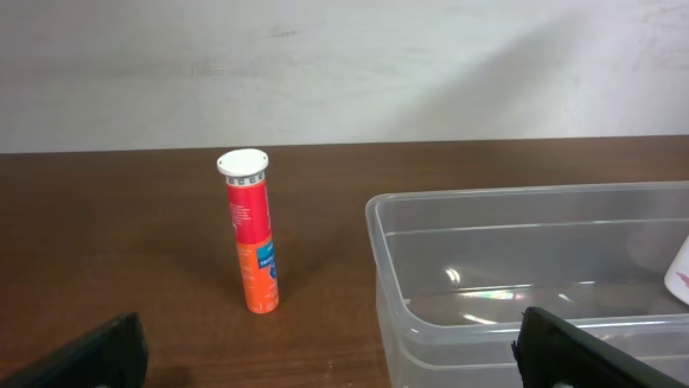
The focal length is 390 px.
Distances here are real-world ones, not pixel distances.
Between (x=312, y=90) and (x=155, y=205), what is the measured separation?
0.281 metres

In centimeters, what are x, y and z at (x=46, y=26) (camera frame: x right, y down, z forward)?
(-41.2, -23.2, 51.8)

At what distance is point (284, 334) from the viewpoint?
30.5cm

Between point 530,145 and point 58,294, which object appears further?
point 530,145

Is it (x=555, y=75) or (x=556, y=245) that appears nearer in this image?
(x=556, y=245)

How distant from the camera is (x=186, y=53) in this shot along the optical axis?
0.551 meters

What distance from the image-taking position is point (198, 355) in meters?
0.287

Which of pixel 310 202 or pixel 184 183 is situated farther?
pixel 184 183

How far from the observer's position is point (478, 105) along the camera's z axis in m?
0.624

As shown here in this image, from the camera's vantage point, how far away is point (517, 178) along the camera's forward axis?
1.754 feet

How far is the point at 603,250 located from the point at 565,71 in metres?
0.384

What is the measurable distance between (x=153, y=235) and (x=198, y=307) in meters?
0.132

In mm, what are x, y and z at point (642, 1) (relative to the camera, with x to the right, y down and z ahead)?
(433, -280, 566)

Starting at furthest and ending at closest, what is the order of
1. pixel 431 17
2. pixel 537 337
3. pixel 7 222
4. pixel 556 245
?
pixel 431 17, pixel 7 222, pixel 556 245, pixel 537 337

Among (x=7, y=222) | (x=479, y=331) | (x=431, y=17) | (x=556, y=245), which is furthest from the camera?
(x=431, y=17)

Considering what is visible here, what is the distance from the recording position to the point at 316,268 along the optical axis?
14.69 inches

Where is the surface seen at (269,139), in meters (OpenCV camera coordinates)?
(-0.122, -0.089, 0.625)

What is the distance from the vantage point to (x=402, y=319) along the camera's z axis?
19.6 cm

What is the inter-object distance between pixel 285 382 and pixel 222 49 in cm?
46.4

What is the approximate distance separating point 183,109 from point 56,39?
0.619 ft

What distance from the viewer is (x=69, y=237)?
0.409m

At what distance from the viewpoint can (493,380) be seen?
21.1 centimetres

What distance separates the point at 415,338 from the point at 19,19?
0.655m
